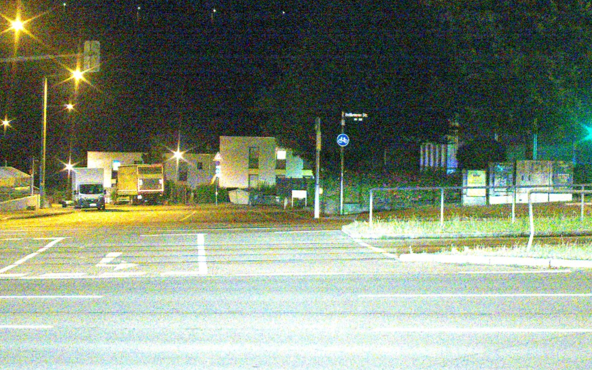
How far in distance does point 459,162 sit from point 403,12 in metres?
8.49

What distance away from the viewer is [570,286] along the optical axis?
60.2ft

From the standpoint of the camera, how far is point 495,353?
12.6m

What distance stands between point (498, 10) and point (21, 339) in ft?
127

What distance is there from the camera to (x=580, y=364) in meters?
12.0

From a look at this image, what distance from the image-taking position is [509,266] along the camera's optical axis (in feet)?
70.3

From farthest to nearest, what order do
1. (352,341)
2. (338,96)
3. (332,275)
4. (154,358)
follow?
(338,96) → (332,275) → (352,341) → (154,358)

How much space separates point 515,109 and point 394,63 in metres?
6.51

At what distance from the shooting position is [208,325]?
47.9ft

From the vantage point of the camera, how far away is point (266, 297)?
17.5 meters

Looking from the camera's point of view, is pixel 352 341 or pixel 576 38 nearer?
pixel 352 341

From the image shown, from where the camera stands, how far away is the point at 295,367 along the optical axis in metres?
11.7

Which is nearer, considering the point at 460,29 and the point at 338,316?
the point at 338,316

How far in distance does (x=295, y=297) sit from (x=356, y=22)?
39.3m

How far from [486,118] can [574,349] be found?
1433 inches

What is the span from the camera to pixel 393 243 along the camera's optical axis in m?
28.1

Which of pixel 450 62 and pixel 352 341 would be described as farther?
pixel 450 62

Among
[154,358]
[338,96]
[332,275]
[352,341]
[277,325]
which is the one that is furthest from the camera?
[338,96]

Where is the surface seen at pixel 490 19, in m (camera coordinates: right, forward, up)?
(6.39, 49.07, 5.39)

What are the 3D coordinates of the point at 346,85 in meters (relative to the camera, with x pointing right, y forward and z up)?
(1.90, 55.57, 3.67)

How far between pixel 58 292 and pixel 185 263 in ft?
18.4

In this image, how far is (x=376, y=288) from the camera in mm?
18238

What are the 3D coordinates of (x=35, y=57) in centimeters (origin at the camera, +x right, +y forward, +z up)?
(-859, 4923, 418)
